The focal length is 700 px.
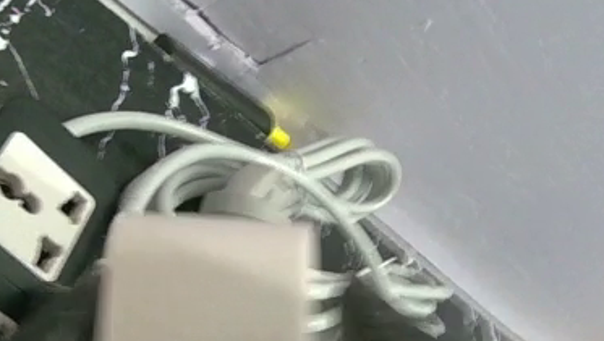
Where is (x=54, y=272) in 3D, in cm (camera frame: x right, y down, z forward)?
(-7.1, 2.9, 19.4)

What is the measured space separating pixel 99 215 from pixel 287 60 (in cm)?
16.7

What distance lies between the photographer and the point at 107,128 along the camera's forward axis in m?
0.267

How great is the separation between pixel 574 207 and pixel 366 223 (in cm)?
13.8

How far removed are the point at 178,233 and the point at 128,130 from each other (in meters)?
0.171

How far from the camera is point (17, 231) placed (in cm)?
18.8

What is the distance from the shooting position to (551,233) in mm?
482

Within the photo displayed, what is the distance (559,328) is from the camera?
60.2 centimetres

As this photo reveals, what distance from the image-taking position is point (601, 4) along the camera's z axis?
32.5cm

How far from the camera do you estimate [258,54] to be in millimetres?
356

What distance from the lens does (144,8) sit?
12.40 inches

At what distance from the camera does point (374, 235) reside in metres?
0.426

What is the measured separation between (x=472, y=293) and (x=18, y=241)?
0.402 m

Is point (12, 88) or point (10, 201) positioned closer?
point (10, 201)

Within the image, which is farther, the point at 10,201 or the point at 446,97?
the point at 446,97

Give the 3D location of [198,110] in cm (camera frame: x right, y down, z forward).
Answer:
(-4.9, -2.8, 32.5)

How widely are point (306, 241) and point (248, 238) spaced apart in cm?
1.0

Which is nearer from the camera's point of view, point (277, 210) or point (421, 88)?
point (277, 210)

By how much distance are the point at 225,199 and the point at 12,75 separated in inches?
3.58

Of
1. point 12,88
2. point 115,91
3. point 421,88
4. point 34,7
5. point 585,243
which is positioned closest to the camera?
point 12,88

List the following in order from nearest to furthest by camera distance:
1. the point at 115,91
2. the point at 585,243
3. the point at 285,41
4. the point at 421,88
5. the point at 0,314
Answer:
the point at 0,314
the point at 115,91
the point at 285,41
the point at 421,88
the point at 585,243

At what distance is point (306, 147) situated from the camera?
13.99 inches

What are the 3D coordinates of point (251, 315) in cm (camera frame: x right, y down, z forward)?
(-0.8, 2.4, 11.4)
